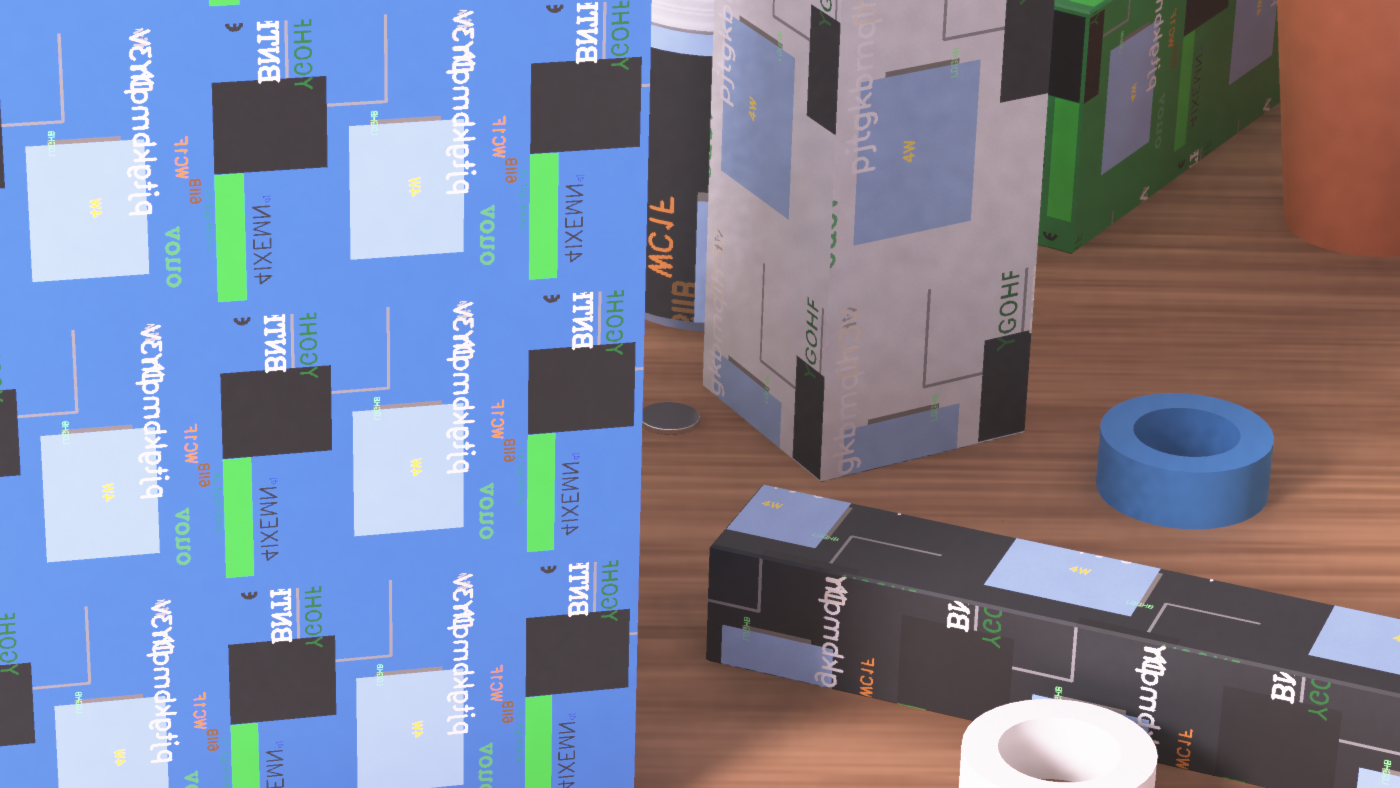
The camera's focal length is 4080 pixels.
**Question:** how far away is the surface at [894, 585] from the camera in this shot
Answer in metres. Round it.
**Answer:** Approximately 1.09m.

**Question:** What's the straight distance from the surface at [169, 304] over to the surface at [154, 598], in metres? Round it.
**Answer:** Just about 0.08m.

**Question:** Depth reading at the coin at [670, 418], in metres? Round it.
**Answer:** That's 1.25m.

**Question:** How far into the scene is the surface at [169, 304], counting from the camera, in metres? Round it.
**Answer:** About 0.96m from the camera.

**Question:** Can you tell how far the surface at [1124, 50] is from the camera, in metres? Round it.
**Answer:** 1.37m.

